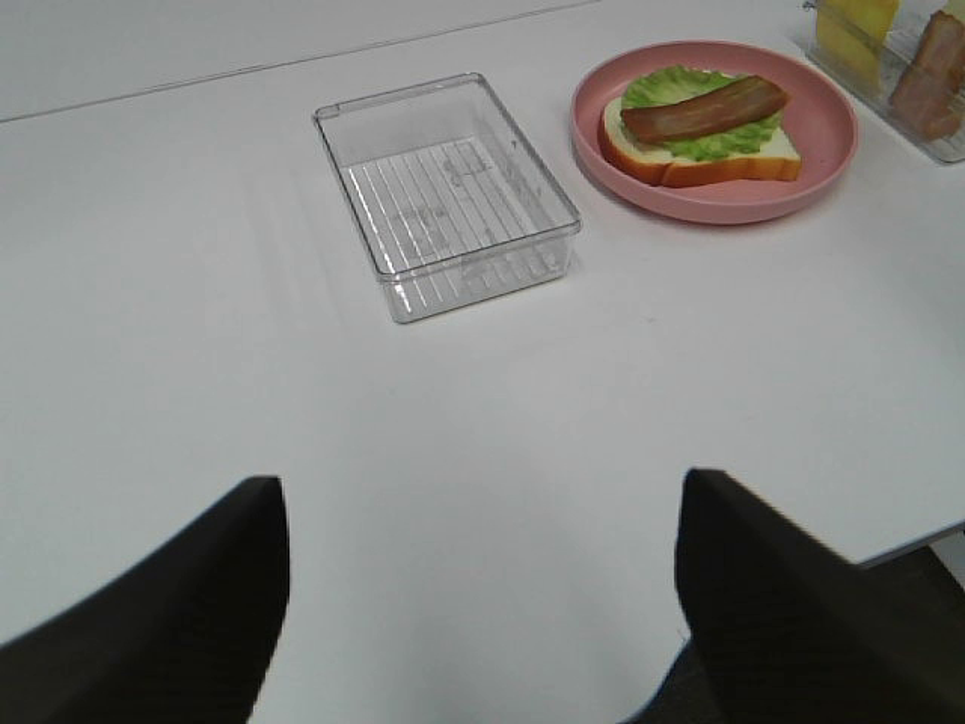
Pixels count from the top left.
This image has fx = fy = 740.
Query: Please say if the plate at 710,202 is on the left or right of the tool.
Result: right
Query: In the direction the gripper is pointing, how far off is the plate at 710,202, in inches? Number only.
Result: 15.6
